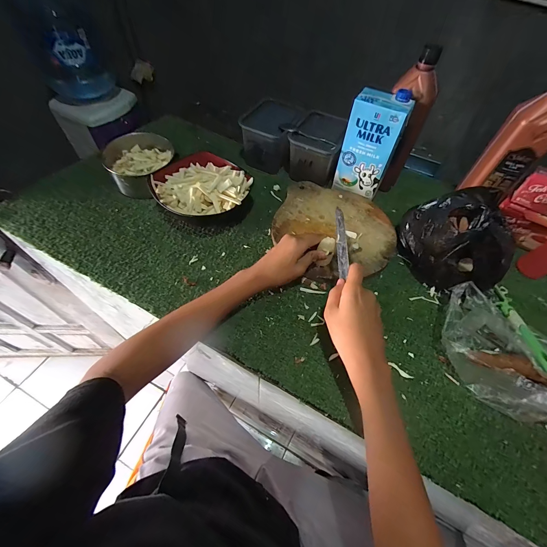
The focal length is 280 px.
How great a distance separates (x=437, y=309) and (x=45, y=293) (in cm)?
108.2

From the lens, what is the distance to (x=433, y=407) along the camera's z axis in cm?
38.7

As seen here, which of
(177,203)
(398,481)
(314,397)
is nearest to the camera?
(398,481)

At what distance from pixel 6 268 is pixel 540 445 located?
3.595 ft

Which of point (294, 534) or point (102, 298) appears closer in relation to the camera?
point (294, 534)

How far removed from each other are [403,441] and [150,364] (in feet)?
1.02

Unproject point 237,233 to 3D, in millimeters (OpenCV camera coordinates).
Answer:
(-73, -81, 559)

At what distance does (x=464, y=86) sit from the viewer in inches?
52.16

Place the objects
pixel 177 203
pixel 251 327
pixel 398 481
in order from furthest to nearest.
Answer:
pixel 177 203
pixel 251 327
pixel 398 481

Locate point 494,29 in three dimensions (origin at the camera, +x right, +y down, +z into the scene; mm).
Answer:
(924, -1017, 1159)

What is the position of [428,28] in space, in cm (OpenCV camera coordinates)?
(68.4, -107.9, 122.3)

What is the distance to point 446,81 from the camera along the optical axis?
1.33 m

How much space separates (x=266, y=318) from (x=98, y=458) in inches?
10.32

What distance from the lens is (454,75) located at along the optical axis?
1312 millimetres

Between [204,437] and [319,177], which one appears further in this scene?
[319,177]

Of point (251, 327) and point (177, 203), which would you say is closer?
point (251, 327)

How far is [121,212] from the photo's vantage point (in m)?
0.57

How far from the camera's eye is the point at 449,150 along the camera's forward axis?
150.8 centimetres

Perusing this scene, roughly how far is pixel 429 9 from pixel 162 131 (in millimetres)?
1296

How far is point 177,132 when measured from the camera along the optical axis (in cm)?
73.4

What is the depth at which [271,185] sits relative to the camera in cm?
64.5

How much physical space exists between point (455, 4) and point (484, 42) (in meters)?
0.20

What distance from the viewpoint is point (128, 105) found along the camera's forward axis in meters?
1.25
